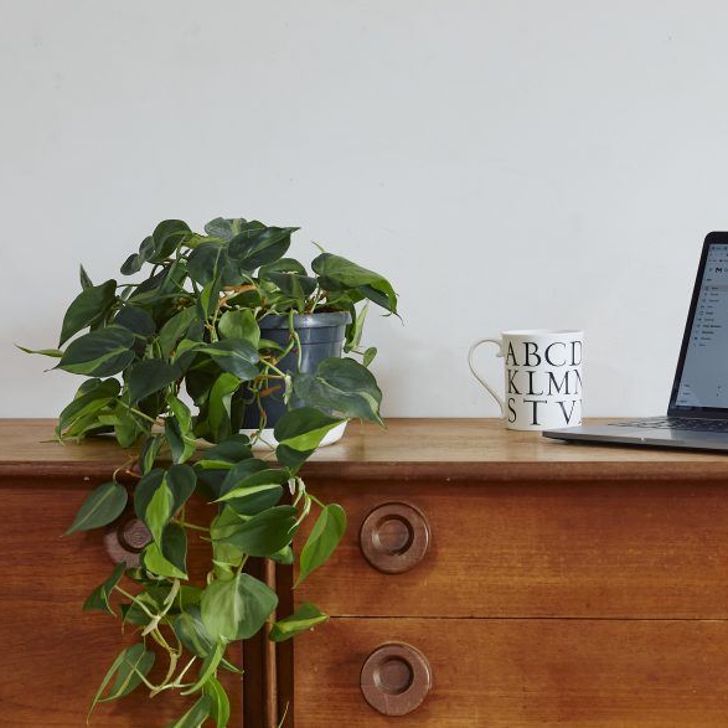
Measure the straight-line distance from the grey plant pot seen at (311, 354) to the white ceramic mug seen at (537, 377). Use m.
0.23
Report the depth value at the white ceramic mug seen at (537, 377). Use m.
1.59
Say which is more distant from the camera: the point at (466, 574) or the point at (300, 119).
point at (300, 119)
How far from the camera would you say the grey plant pot seen at (311, 354) is (m)?
1.49
